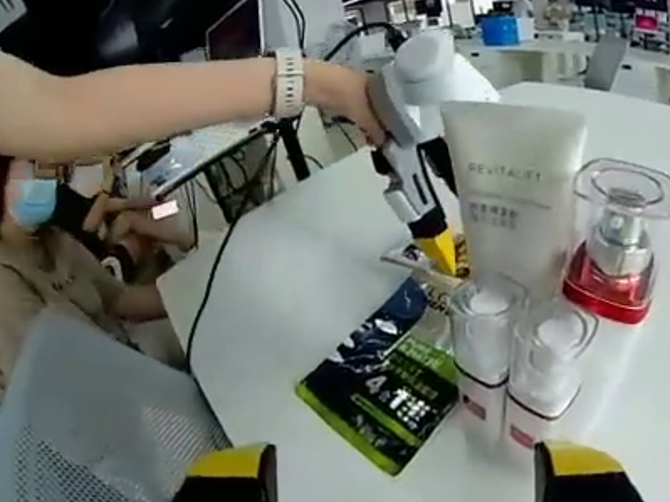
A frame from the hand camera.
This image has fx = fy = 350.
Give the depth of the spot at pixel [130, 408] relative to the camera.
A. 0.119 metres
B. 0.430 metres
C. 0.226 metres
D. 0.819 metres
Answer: C
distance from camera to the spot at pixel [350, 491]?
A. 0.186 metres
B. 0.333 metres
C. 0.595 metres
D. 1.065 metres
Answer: A
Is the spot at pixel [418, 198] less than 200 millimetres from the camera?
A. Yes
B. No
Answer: B
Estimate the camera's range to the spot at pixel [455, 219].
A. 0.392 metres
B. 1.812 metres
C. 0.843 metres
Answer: A
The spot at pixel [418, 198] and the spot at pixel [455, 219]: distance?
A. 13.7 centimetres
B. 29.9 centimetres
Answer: A
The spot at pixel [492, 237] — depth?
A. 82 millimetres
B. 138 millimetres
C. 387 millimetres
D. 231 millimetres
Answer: B
